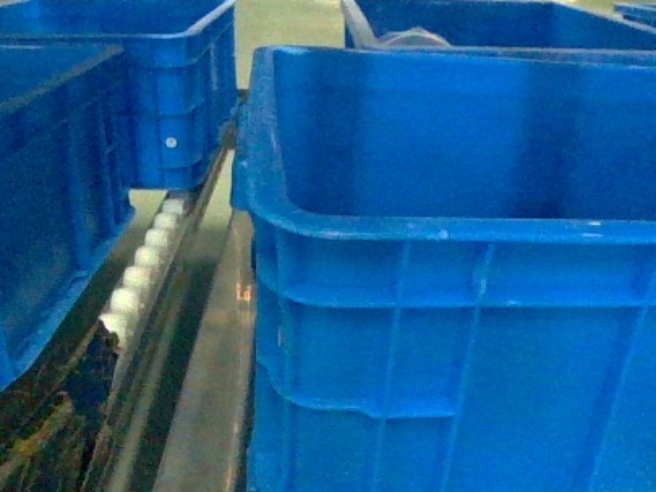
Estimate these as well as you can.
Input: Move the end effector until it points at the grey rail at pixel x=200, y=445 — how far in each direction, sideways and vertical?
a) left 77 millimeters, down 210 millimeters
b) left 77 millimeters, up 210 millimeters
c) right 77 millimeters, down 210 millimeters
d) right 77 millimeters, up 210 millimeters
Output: a)
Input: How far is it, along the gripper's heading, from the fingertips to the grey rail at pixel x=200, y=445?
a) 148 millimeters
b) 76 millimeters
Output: a)
